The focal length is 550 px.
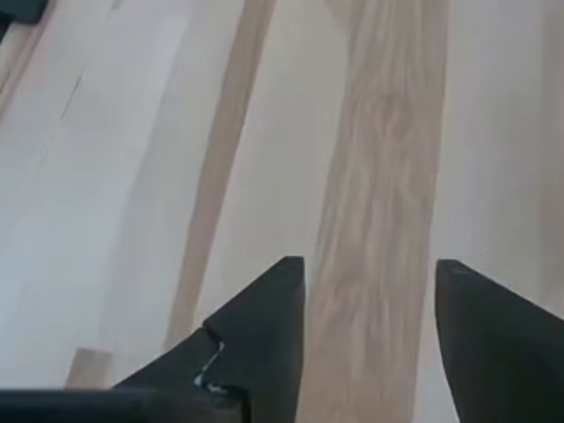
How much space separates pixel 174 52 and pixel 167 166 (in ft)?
0.211

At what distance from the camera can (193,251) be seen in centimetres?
24.0

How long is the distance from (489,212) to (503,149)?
0.101ft

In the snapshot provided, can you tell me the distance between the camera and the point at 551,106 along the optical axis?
240 millimetres

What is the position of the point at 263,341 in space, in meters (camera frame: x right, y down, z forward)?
(-0.002, 0.016, 0.071)

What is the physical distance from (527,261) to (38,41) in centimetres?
26.4

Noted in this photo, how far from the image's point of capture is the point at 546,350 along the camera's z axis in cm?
6.7

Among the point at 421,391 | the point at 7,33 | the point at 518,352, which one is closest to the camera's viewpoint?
the point at 518,352

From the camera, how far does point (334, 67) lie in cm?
26.3

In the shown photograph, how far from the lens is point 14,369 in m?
0.232

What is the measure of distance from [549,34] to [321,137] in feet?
0.399

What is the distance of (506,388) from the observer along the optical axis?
2.90 inches

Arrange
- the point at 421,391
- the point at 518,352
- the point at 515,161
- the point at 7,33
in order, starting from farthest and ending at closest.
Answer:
the point at 7,33 → the point at 515,161 → the point at 421,391 → the point at 518,352

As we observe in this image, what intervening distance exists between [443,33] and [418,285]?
0.126 meters

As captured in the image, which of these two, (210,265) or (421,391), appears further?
(210,265)

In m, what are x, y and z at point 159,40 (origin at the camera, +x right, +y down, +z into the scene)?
(-0.063, -0.088, 0.284)

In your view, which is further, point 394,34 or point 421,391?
point 394,34

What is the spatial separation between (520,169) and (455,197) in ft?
0.102

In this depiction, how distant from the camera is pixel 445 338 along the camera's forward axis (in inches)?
3.85

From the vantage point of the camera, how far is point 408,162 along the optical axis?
240mm

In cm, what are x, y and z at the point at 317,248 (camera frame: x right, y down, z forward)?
(1.5, 1.5, 23.2)

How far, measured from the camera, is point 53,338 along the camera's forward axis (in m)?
0.234
